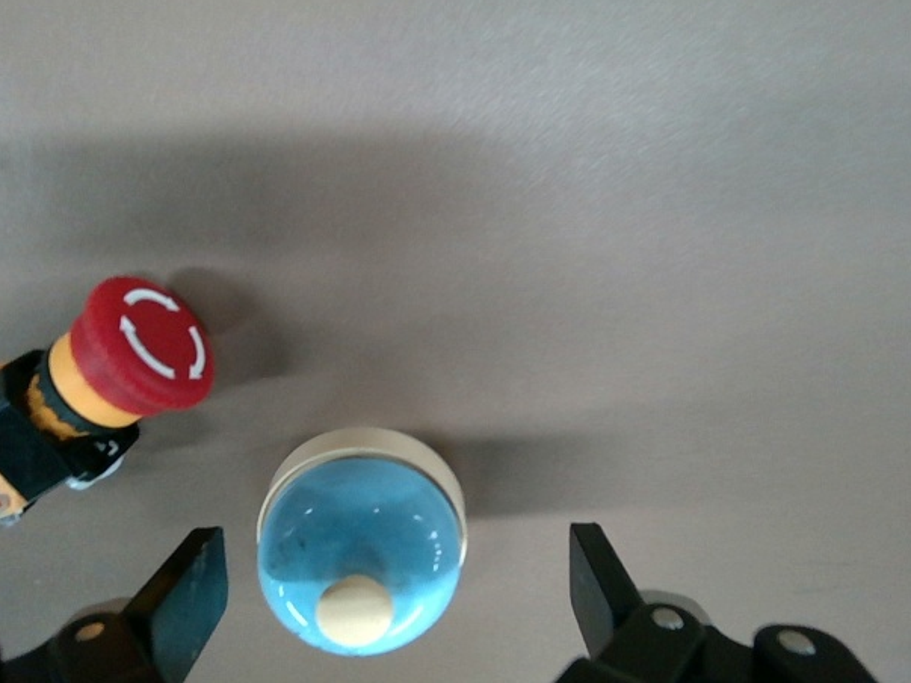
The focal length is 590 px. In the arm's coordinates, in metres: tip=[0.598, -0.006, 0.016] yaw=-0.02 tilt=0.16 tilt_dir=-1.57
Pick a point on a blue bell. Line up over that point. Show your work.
Blue bell: pixel (361, 540)
Where the gripper would land: (397, 535)
Error right in the picture ≈ -0.008 m
Error up in the picture ≈ 0.007 m
Picture right, in the arm's axes = (cos(yaw), sin(yaw)) = (cos(-0.02), sin(-0.02)) = (1.000, -0.020)
Picture up, in the arm's axes = (-sin(yaw), cos(yaw)) = (0.020, 1.000)
Move = error right · picture right + error up · picture up = -0.008 · (1.000, -0.020) + 0.007 · (0.020, 1.000) = (-0.008, 0.007) m
Target = tip + move = (0.598, -0.006) + (-0.008, 0.007) = (0.590, 0.001) m
Length of the move = √((-0.008)² + 0.007²) = 0.011 m
Lined up before the move (within 0.02 m)? 0.011 < 0.02, so yes
